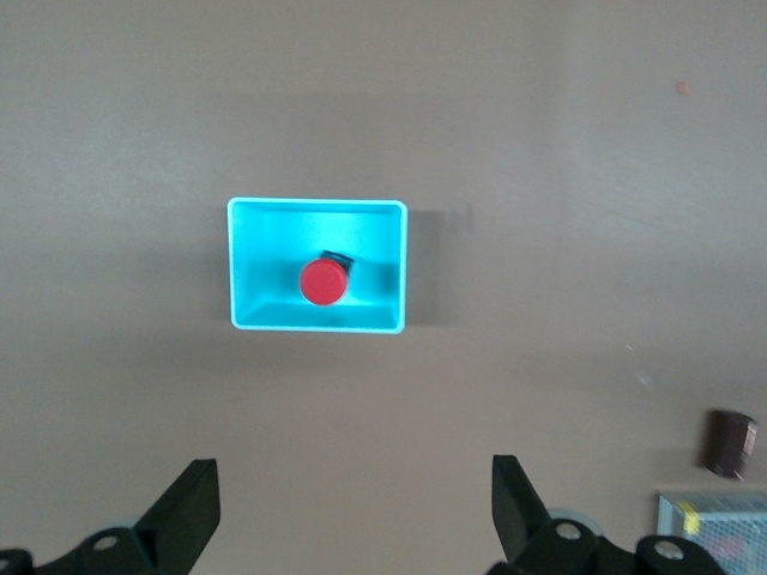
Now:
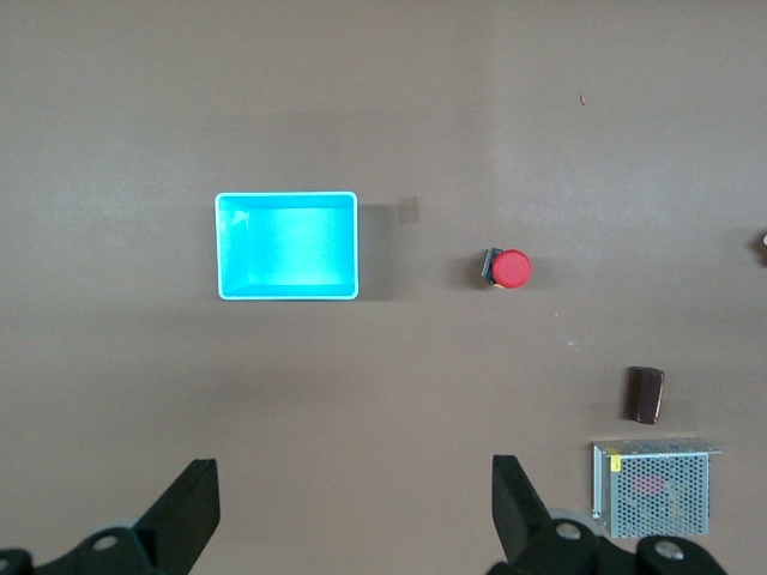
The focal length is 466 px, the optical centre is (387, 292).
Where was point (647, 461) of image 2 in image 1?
[732, 524]
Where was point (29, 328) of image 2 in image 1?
[2, 345]
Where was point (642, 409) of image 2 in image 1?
[723, 459]
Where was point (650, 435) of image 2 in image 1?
[729, 488]
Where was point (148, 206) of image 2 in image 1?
[143, 204]
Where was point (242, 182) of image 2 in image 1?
[259, 178]
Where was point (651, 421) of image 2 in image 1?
[732, 473]
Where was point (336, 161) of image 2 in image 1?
[375, 155]
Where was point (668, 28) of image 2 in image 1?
out of view
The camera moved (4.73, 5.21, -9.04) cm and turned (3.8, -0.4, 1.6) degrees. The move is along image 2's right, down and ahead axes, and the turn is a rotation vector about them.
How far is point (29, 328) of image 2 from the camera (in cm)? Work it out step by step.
Match in image 1: (2, 345)
Lens distortion: small
Without the rotation = (2, 345) rotated by (-3.8, 0.4, -1.6) degrees = (5, 387)
Shift in y = 387 - 328 = 59 px
Pixels from centre = 387 - 292 = 95 px
Depth = (focal length * move down - pixels from centre * move ahead) / shift = (466 * 5.21 - 95 * (-9.04)) / 59 = (2427.86 - (-858.8)) / 59 = 3286.66 / 59 = 55.7 cm
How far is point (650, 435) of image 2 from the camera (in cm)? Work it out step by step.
Match in image 1: (729, 488)
Lens distortion: small
Without the rotation = (729, 488) rotated by (-3.8, 0.4, -1.6) degrees = (751, 516)
Shift in x = 751 - 650 = 101 px
Pixels from centre = 751 - 387 = 364 px
Depth = (focal length * move right - pixels from centre * move ahead) / shift = (466 * 4.73 - 364 * (-9.04)) / 101 = (2204.18 - (-3290.56)) / 101 = 5494.74 / 101 = 54.4 cm
